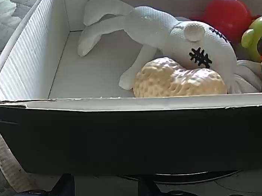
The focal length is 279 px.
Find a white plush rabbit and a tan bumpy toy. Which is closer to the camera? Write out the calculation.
White plush rabbit: at (165, 35), depth ≈ 21.1 cm
Tan bumpy toy: at (176, 81), depth ≈ 17.9 cm
Compare the depths: 17.9 < 21.1
Closer to the camera: tan bumpy toy
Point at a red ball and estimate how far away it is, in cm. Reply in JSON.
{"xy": [226, 14], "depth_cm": 23.0}
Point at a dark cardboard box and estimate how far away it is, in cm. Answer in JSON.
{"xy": [180, 135], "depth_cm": 13.9}
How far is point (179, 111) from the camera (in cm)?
12.3
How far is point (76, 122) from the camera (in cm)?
13.6
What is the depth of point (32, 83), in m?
0.20
